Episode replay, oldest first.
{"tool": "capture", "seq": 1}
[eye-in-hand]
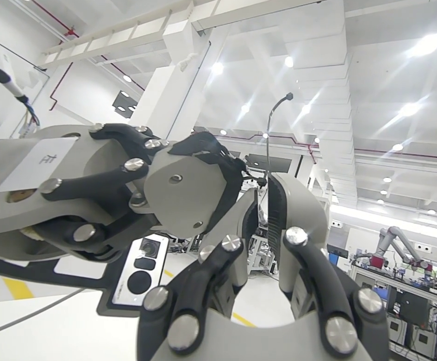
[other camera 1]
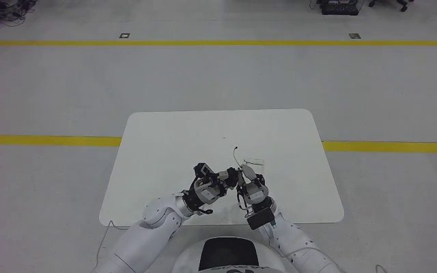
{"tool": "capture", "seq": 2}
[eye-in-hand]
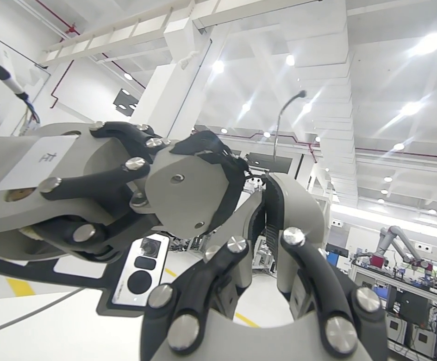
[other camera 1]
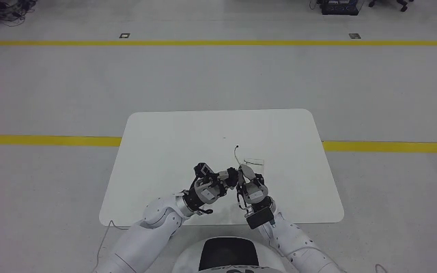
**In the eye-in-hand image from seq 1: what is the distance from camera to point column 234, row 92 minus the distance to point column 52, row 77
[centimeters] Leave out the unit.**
-102

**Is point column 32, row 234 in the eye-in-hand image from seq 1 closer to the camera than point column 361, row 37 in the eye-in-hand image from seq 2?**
Yes

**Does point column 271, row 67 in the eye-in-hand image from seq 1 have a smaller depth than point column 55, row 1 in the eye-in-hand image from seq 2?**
Yes

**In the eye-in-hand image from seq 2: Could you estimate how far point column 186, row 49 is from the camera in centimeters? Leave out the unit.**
265

